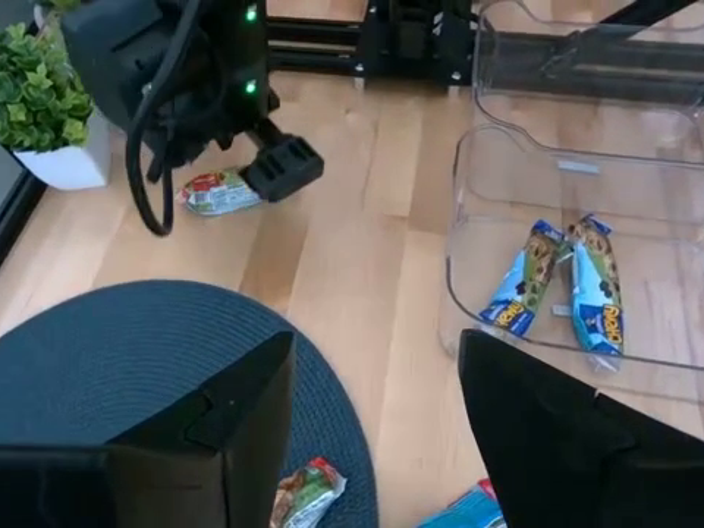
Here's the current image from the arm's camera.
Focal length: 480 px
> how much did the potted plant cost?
Can't tell, the photo doesn't show what the plant cost.
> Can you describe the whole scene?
Two black gripper fingers frame the bottom of a view over a light wood surface, with another black robot arm at the upper left. Wrapped snack bars are spread around, some in a clear plastic bin on the right and others outside it. There's also a round dark blue woven mat and a leafy green plant in a white pot on the left.
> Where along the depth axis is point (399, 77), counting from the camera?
Roughly 55.1 cm.
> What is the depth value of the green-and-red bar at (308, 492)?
Roughly 32.1 cm.
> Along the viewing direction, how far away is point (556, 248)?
Roughly 41.0 cm.
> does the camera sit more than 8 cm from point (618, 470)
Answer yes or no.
No.
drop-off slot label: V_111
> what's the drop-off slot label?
The drop-off slot label is V_111.
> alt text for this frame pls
Wrist-camera view of a wooden surface with wrapped snack bars, a clear bin, a round dark blue mat and a second robot arm.
